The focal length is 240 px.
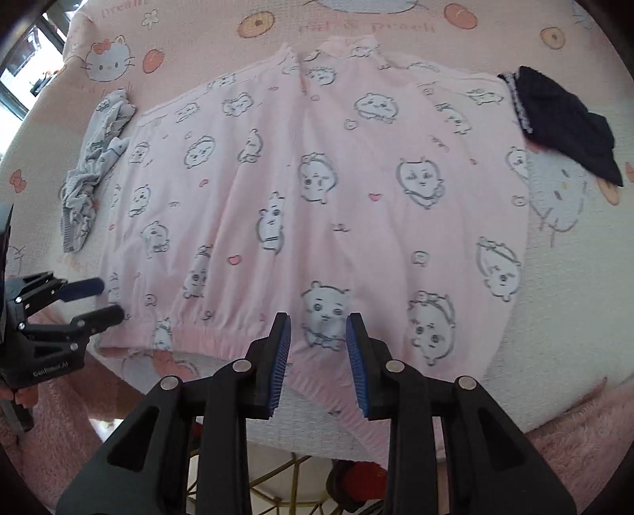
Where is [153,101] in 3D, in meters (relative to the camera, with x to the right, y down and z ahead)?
(-0.344, -0.337, 0.344)

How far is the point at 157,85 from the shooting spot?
13.95 inches

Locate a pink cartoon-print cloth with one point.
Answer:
(396, 23)

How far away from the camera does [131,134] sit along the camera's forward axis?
0.984ft

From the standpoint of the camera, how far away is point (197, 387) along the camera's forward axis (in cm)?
6.9

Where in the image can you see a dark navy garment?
[566, 123]

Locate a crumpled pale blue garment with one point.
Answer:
[94,166]

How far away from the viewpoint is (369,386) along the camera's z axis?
7.3cm

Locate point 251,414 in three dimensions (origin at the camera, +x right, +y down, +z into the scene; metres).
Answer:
(-0.021, 0.049, 0.064)

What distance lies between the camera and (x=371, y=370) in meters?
0.078

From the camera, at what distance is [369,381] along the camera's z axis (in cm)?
7.4

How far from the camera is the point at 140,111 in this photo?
0.336m

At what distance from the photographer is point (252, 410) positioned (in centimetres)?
6.4
